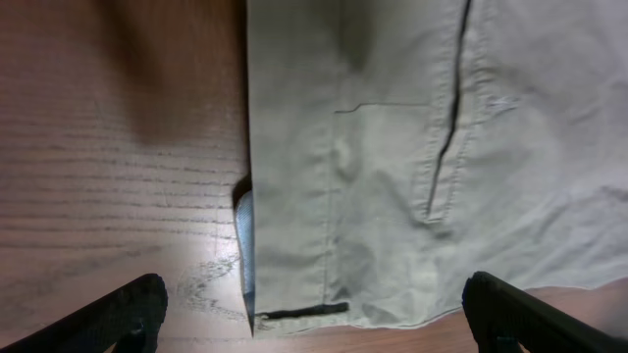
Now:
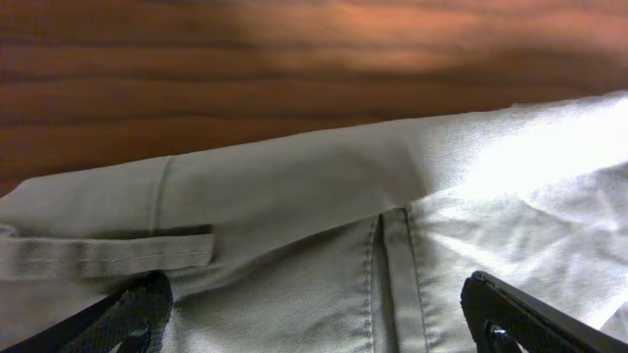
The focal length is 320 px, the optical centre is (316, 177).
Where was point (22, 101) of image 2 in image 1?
out of view
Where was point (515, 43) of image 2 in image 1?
out of view
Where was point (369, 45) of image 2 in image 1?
out of view
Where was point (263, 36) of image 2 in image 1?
out of view
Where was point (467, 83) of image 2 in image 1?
out of view
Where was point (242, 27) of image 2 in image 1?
out of view
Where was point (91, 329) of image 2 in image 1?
on the gripper
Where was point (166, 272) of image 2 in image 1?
moved
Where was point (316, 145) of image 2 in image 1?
out of view
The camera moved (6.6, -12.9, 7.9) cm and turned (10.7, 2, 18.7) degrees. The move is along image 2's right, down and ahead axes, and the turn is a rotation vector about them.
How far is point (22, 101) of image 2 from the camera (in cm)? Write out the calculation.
Same point in image 1: out of view, so can't triangulate
Depth ≈ 8.3 cm
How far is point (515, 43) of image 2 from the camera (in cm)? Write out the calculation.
Same point in image 1: out of view, so can't triangulate
Depth ≈ 15.8 cm
